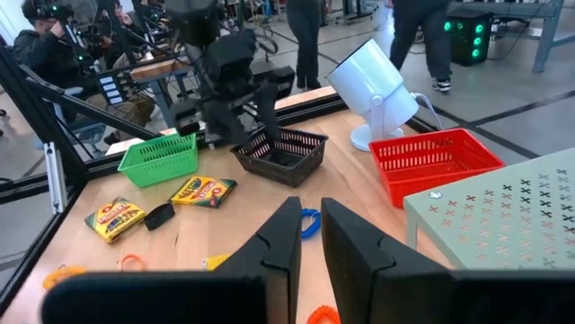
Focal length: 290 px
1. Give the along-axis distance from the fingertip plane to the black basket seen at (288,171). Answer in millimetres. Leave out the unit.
341
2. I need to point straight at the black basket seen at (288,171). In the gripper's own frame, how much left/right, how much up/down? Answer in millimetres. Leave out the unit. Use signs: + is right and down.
-8, 127
